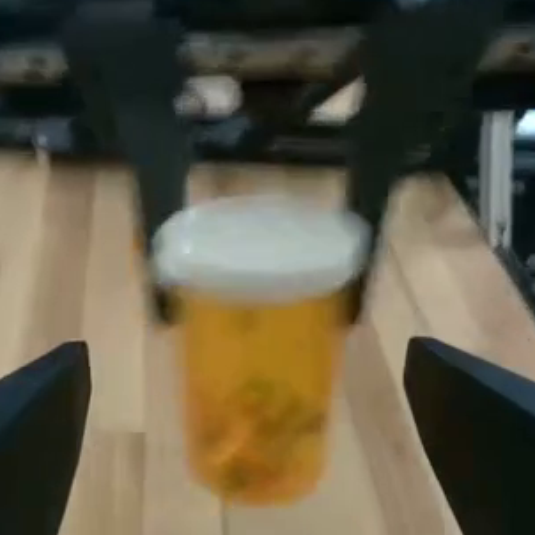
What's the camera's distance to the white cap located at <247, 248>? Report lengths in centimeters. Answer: Approximately 11.4 centimeters.
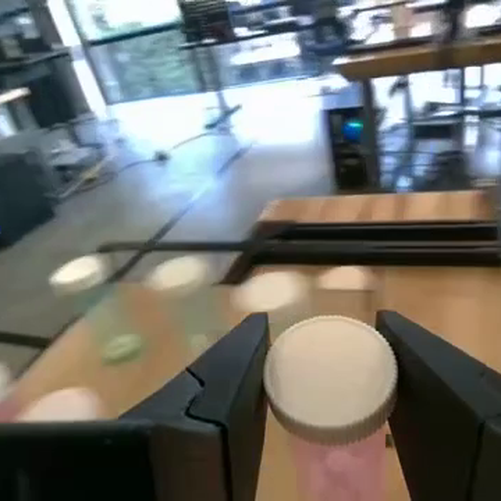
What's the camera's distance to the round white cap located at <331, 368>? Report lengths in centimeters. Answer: Approximately 8.4 centimeters.
